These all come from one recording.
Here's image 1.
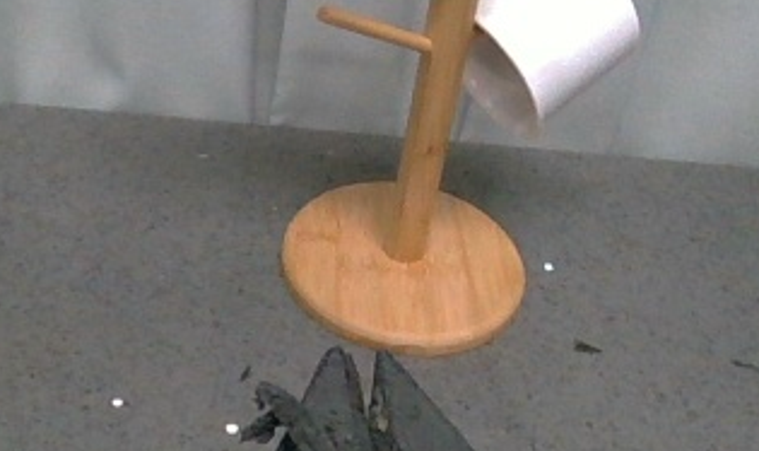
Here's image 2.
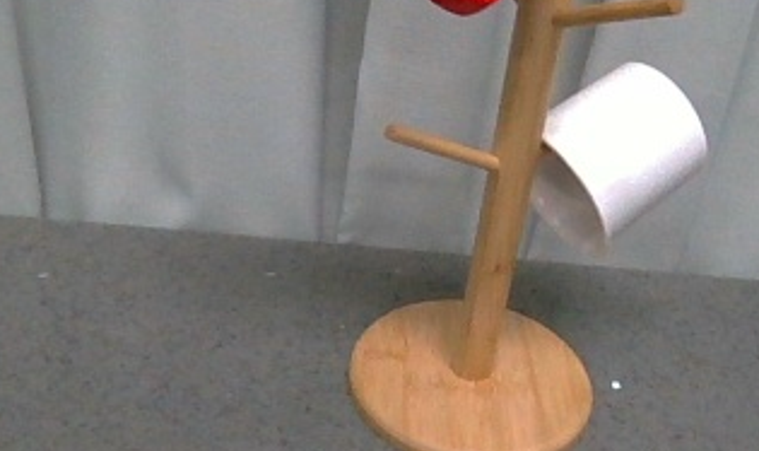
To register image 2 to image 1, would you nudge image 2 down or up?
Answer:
up
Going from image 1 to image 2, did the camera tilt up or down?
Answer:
up
